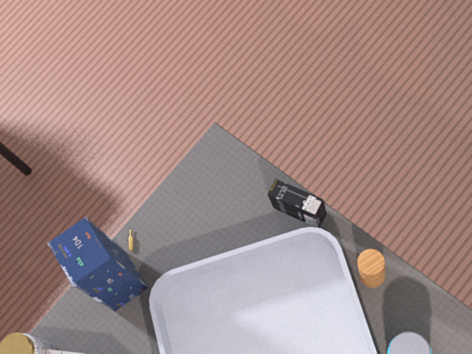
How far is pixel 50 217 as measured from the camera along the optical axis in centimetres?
241.7

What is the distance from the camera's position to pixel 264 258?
131.4 cm

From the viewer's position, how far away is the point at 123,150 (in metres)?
2.453

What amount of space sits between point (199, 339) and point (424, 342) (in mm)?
370

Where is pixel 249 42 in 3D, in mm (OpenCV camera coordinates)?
(43, -420, 2507)

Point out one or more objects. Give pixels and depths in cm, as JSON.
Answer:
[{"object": "cylinder", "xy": [372, 268], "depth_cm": 119.5}]

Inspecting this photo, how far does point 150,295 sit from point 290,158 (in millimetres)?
1139

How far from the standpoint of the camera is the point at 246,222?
1.345 m

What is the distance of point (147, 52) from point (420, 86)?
0.858 metres

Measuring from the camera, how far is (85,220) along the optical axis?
1185 millimetres

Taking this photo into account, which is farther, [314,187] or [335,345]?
[314,187]

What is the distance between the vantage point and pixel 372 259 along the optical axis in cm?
120.0

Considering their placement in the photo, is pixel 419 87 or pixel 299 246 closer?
pixel 299 246

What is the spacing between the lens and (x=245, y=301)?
1295 mm

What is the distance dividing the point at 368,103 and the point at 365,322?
1258mm

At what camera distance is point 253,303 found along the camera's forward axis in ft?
4.236

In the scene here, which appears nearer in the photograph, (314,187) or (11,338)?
(11,338)

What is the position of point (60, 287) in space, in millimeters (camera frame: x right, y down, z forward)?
(-510, 320, 2332)
